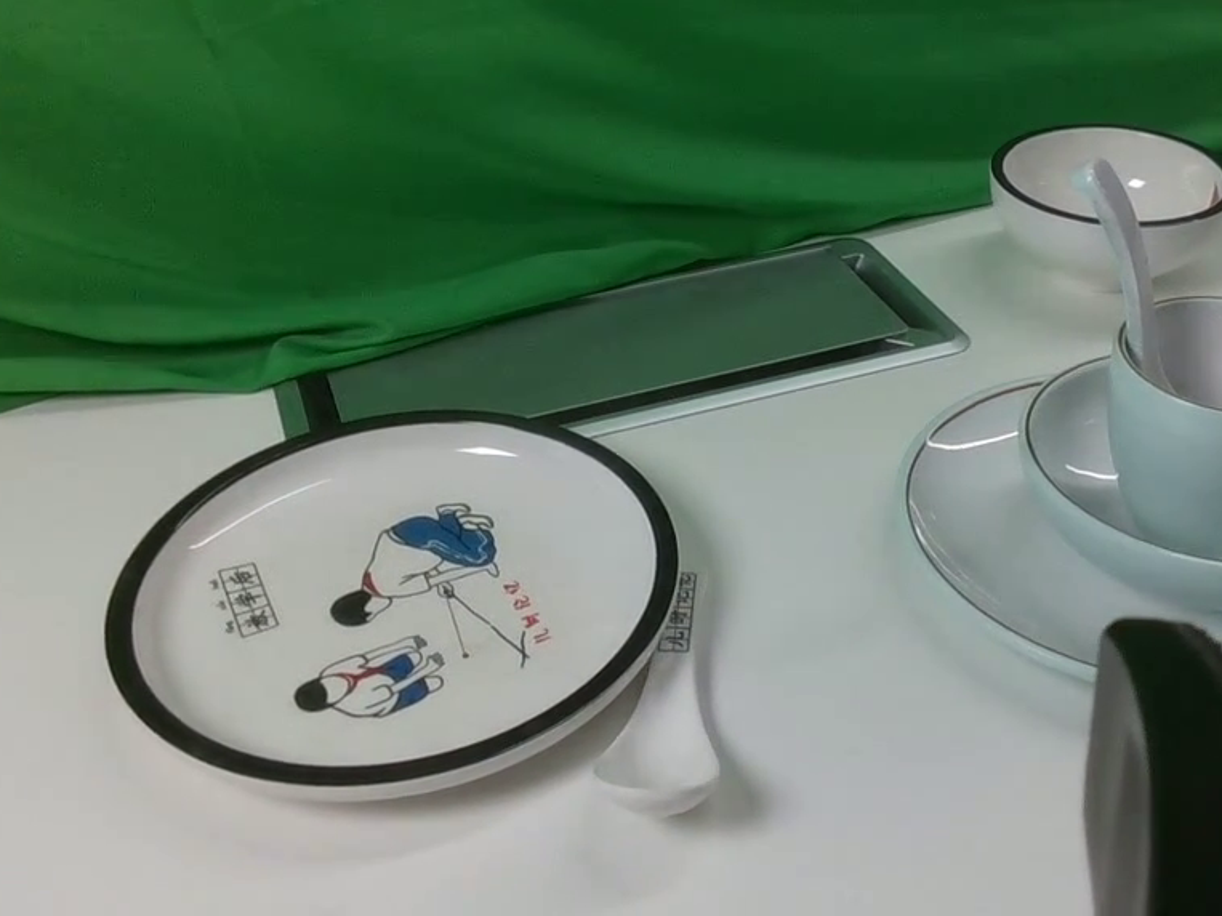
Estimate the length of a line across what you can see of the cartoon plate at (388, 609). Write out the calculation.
Physical span: about 18.5 cm
Edges: (114, 679), (674, 535)
Apparent span = sqrt((674 - 114)^2 + (679 - 535)^2) = 578 px
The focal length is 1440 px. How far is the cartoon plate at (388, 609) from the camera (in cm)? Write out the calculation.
Distance = focal length * physical span / apparent span = 1440 * 18.5 / 578 = 46.1 cm
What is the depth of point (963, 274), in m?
0.719
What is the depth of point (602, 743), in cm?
45.9
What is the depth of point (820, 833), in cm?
43.0
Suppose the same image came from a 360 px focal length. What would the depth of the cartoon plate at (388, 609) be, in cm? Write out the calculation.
Distance = focal length * physical span / apparent span = 360 * 18.5 / 578 = 11.5 cm
